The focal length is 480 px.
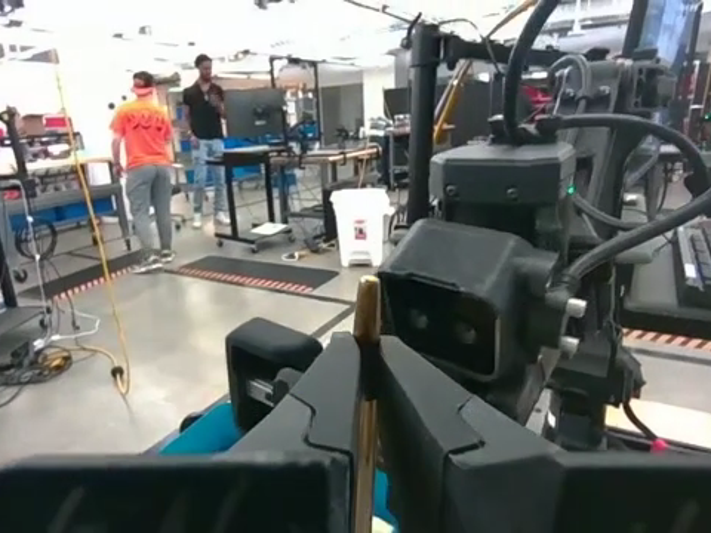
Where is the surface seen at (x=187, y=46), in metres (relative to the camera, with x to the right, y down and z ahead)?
(-1.845, -2.408, 5.127)

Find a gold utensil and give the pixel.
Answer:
(366,459)

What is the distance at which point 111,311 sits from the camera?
10.424ft

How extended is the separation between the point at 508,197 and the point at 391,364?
14.7 cm

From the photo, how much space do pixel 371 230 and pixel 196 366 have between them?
71.82 inches

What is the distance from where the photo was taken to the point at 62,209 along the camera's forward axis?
12.563ft

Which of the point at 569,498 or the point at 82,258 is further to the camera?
the point at 82,258

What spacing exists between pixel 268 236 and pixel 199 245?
75.4 centimetres

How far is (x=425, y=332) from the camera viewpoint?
181 millimetres

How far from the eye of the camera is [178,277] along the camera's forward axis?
3848 mm

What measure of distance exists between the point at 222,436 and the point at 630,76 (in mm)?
531

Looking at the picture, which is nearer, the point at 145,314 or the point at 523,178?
the point at 523,178

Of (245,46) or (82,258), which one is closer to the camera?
(82,258)

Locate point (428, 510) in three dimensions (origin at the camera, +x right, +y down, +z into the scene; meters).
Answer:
(0.010, 0.034, 0.066)

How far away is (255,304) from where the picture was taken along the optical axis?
3.270m

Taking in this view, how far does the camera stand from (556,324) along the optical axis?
0.578 feet

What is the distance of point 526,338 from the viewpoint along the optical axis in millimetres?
179

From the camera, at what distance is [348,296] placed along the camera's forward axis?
3329 mm
